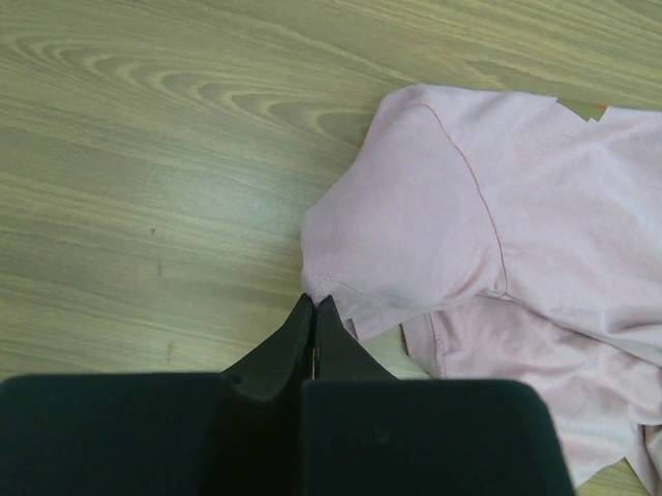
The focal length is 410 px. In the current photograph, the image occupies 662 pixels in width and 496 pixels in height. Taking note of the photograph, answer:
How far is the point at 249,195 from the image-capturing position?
29.2 cm

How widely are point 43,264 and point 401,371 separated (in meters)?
0.266

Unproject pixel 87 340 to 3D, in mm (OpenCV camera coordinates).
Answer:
(-171, 60, 278)

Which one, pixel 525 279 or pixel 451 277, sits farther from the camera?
pixel 525 279

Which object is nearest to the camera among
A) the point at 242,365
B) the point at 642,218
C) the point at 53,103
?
the point at 242,365

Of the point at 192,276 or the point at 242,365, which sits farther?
the point at 192,276

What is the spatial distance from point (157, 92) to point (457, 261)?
240 millimetres

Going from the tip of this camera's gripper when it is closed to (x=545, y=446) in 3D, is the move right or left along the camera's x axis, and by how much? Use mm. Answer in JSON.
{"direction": "right", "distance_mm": 21}

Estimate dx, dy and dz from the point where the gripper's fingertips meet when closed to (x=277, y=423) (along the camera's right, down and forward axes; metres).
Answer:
(-0.001, 0.004, -0.102)

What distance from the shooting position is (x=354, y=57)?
30.0cm

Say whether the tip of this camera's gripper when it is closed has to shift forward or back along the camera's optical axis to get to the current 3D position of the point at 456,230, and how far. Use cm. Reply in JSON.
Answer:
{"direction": "forward", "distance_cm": 13.2}

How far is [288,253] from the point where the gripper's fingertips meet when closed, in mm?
150

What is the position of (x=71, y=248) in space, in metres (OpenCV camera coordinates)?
(-0.180, -0.004, 0.275)

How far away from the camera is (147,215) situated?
28.2 cm

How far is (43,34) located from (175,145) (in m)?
0.110

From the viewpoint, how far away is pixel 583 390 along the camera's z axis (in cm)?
31.8

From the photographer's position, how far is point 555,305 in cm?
30.4

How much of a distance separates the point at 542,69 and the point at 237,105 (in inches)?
9.60

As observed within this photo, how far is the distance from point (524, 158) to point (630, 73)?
132 millimetres

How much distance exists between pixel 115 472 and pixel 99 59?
32.2 centimetres

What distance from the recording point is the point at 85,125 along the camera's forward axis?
0.274 m

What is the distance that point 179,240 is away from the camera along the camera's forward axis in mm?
285

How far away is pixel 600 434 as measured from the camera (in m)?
0.319

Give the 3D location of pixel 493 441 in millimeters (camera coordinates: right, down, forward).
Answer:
(12, 14, 30)

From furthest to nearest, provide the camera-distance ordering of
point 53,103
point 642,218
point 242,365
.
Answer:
point 642,218
point 53,103
point 242,365

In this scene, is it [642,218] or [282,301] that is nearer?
[282,301]

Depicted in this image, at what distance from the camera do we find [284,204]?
11.62 inches
